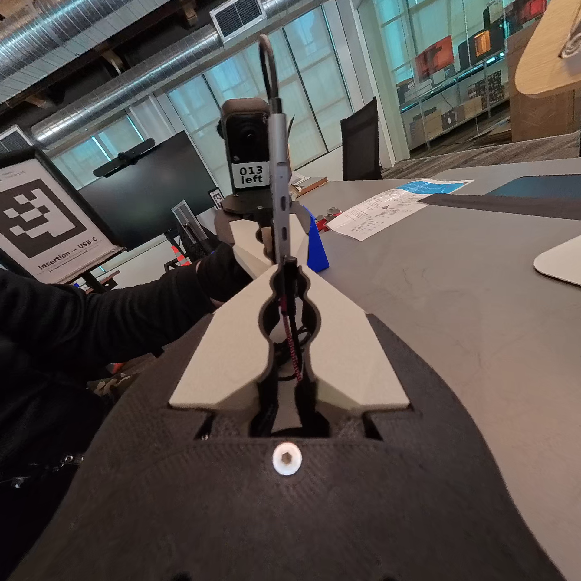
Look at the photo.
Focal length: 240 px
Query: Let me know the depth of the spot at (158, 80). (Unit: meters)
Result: approx. 3.55 metres
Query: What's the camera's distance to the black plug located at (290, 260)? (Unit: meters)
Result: approx. 0.14 metres
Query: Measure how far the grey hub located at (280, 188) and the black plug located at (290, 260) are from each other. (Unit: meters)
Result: approx. 0.04 metres
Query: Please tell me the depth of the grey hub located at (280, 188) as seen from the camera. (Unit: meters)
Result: approx. 0.13 metres
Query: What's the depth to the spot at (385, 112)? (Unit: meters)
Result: approx. 4.38 metres
